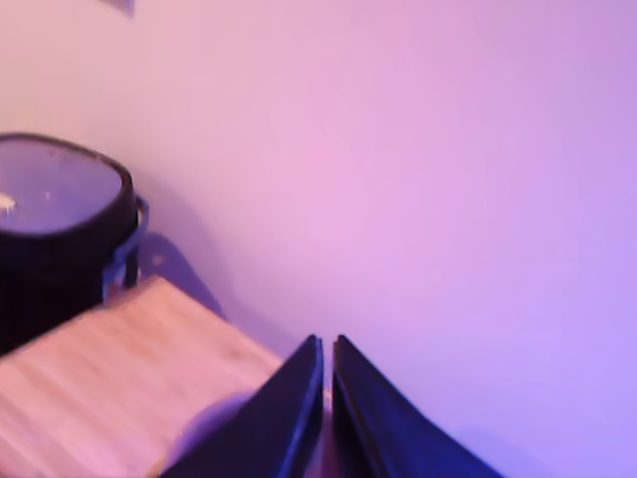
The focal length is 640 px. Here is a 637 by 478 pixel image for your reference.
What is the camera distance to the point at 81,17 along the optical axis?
82.2 cm

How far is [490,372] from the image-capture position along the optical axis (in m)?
0.690

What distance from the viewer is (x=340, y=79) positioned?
0.653 metres

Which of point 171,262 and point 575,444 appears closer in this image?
point 575,444

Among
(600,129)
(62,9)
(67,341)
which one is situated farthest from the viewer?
(62,9)

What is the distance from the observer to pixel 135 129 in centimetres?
84.4

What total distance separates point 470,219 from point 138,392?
0.367m

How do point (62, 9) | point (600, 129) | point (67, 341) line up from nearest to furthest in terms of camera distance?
point (600, 129) < point (67, 341) < point (62, 9)

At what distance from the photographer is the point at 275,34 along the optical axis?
2.212 feet

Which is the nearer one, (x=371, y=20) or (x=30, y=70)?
(x=371, y=20)

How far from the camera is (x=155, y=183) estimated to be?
2.827ft

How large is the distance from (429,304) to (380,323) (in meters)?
0.072

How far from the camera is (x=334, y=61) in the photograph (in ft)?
2.131

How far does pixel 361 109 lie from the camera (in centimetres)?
65.3

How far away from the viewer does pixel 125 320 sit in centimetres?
71.0

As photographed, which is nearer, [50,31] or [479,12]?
[479,12]

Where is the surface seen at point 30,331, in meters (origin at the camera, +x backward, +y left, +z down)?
(-0.740, 0.328, 0.106)

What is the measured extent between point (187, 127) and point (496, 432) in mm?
506

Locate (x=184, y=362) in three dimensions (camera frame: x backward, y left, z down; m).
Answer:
(-0.680, 0.140, 0.130)

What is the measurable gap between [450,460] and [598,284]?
56.0cm

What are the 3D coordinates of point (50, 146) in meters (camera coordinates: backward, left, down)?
(-0.826, 0.345, -0.120)

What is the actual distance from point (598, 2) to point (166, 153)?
0.535 m

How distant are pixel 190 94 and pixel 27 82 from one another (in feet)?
1.027
